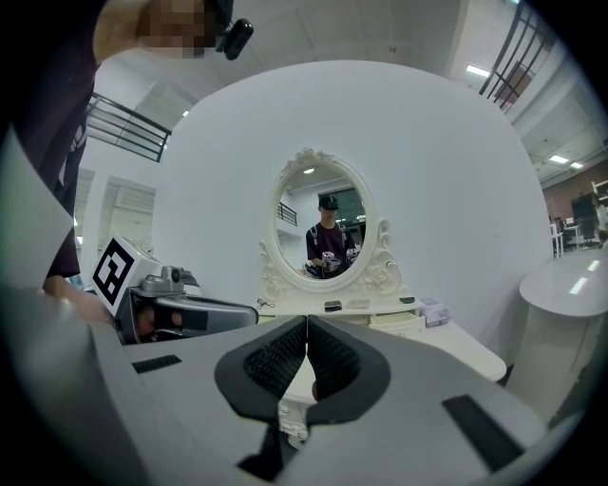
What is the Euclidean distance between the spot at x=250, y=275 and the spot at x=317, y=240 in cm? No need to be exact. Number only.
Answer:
42
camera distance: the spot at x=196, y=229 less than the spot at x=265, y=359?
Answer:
no
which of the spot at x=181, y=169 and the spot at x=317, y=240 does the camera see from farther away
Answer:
spot at x=181, y=169
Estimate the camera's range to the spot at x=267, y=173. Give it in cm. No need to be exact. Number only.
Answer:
76
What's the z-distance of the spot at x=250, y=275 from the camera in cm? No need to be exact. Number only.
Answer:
77
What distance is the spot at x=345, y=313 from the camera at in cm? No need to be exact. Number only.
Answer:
48
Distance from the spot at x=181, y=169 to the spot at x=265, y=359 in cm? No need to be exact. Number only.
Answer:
189
